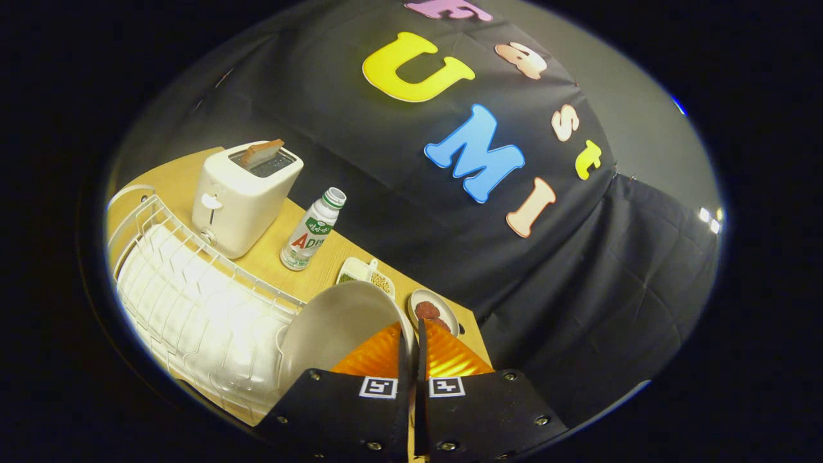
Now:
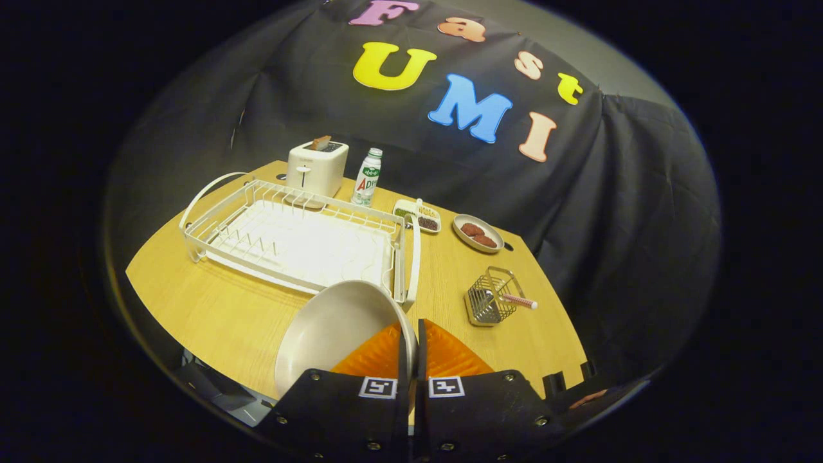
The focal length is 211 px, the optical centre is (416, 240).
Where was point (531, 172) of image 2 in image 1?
[508, 246]
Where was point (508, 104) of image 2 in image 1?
[520, 162]
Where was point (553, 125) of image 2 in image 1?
[552, 198]
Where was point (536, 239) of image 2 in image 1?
[485, 310]
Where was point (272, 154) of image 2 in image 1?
[224, 137]
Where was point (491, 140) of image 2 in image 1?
[481, 200]
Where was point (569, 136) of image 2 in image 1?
[562, 214]
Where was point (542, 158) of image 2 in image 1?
[526, 233]
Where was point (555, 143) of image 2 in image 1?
[545, 219]
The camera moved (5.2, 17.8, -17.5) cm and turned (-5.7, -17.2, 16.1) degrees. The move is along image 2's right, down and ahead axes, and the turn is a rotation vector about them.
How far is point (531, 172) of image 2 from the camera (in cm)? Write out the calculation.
Match in image 1: (508, 246)
Lens distortion: too large to triangulate
Estimated depth ≈ 89.9 cm
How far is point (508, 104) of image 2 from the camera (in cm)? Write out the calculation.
Match in image 1: (520, 162)
Lens distortion: too large to triangulate
Estimated depth ≈ 71.7 cm
